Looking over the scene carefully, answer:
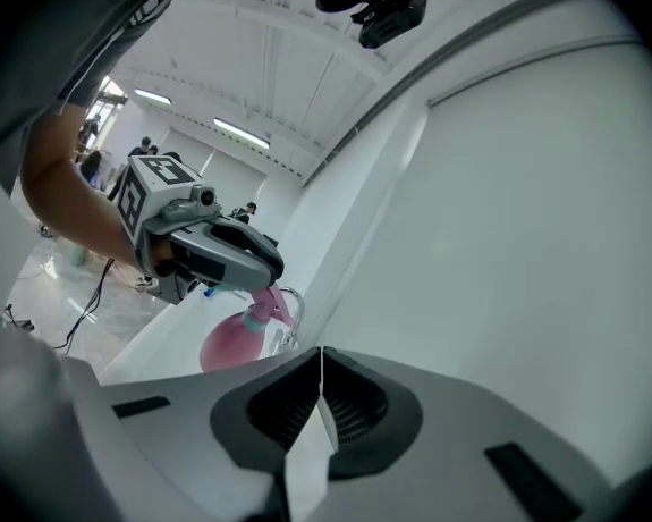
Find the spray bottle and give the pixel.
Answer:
(231, 343)

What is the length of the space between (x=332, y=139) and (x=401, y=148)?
145.6 centimetres

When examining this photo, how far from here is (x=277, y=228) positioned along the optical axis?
4.020m

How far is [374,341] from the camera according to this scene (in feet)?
1.825

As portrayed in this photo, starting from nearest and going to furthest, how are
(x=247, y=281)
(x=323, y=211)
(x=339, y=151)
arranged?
(x=247, y=281) → (x=323, y=211) → (x=339, y=151)

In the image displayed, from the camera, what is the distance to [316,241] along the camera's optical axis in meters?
1.045

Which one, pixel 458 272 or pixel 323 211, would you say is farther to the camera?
pixel 323 211

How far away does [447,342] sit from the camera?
1.133ft

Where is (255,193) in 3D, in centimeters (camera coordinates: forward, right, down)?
(385.0, -171.1, -165.0)

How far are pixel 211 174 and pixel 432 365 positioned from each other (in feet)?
16.483

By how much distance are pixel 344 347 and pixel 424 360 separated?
364 millimetres

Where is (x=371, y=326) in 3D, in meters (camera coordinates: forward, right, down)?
(0.603, 0.169, 0.242)

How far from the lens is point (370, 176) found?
801 mm

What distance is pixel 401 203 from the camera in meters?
0.752

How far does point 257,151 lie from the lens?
3.601 m

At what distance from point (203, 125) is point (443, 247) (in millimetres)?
5430

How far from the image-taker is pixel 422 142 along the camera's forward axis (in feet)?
2.553

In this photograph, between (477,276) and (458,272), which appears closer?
(477,276)
